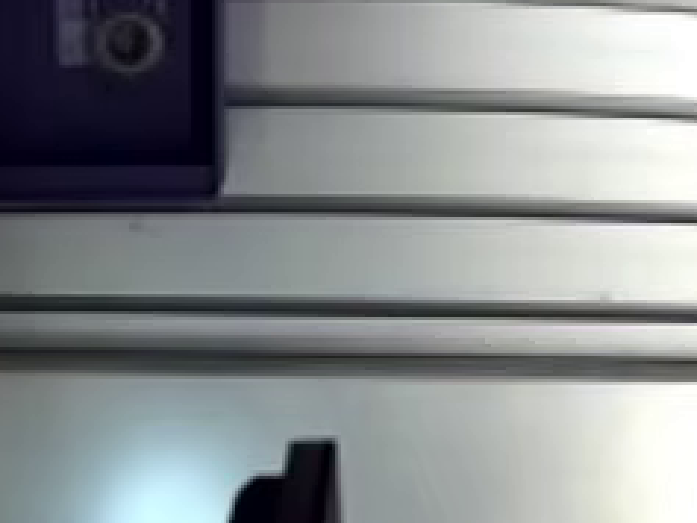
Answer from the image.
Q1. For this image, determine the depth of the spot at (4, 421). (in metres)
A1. 0.545 m.

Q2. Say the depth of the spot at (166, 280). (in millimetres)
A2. 531 mm.

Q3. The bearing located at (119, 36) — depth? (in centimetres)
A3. 48.7 cm.

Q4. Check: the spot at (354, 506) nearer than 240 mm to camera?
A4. Nope.

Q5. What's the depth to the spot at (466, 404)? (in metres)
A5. 0.540 m.

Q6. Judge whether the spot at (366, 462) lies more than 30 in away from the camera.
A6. Nope.

